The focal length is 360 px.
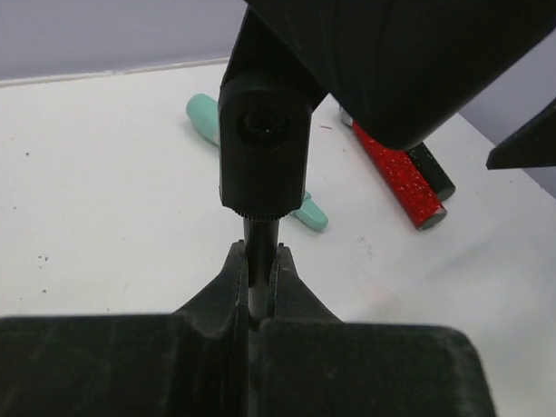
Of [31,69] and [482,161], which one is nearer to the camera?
[31,69]

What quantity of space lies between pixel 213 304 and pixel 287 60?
61mm

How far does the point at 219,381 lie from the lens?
54 millimetres

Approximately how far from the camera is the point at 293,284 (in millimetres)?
100

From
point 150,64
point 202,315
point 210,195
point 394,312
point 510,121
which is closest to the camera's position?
point 202,315

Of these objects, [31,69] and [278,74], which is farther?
[31,69]

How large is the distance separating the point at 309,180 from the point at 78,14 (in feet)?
1.209

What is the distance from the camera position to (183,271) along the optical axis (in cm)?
34.8

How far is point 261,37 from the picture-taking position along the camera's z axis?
8.0 centimetres

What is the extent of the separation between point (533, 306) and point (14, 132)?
2.091ft

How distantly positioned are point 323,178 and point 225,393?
16.35 inches

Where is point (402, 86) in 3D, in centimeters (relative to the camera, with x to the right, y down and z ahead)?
(2.1, -2.1, 6.1)

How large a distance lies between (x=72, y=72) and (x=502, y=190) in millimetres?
650

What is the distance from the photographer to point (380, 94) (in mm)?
63

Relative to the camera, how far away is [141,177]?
409 millimetres

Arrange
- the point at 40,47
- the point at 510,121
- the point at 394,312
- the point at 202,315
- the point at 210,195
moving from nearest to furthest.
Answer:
the point at 202,315, the point at 394,312, the point at 210,195, the point at 40,47, the point at 510,121

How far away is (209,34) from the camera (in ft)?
1.866

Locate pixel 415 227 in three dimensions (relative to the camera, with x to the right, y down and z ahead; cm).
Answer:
(17.1, 2.4, 43.7)

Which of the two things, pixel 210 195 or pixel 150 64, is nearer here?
pixel 210 195

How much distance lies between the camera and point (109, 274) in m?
0.331

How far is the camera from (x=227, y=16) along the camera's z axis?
56.0cm

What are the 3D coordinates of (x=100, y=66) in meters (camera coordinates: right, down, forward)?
(-0.262, -0.209, 0.522)

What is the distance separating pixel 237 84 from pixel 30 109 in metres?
0.475
